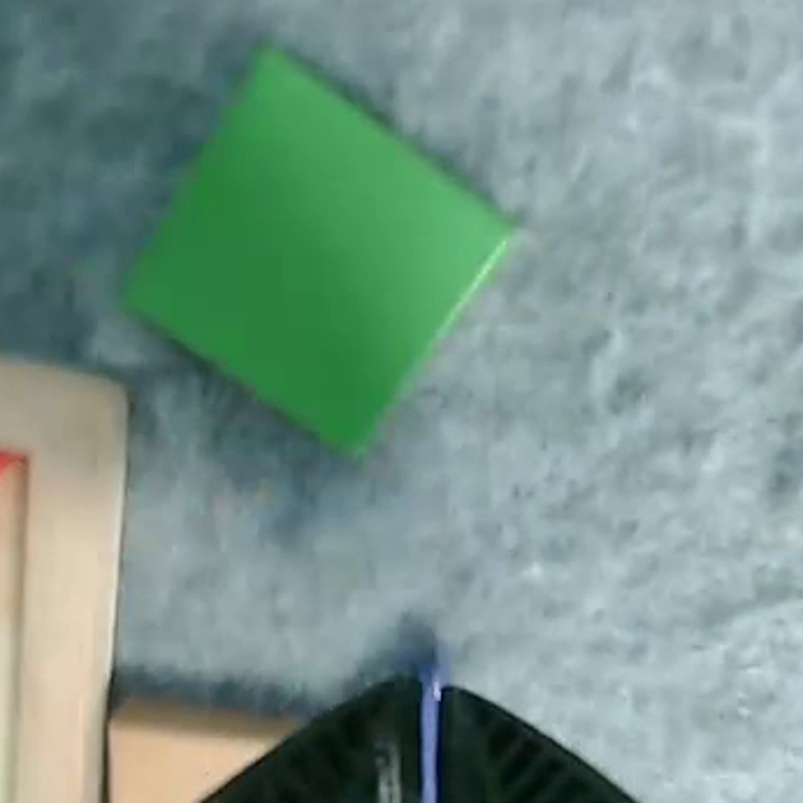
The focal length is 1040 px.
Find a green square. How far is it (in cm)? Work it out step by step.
Position in the image: (312, 258)
Edges: (191, 171), (435, 336)
Span in pixels = √((435 - 191)² + (336 - 171)²) = 295 px
Physical span ≈ 3.4 cm
Depth = focal length · physical span / span in pixels = 1040 · 3.4 / 295 = 12.0 cm
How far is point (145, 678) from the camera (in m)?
0.156
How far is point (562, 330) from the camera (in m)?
0.136
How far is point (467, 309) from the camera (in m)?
0.135
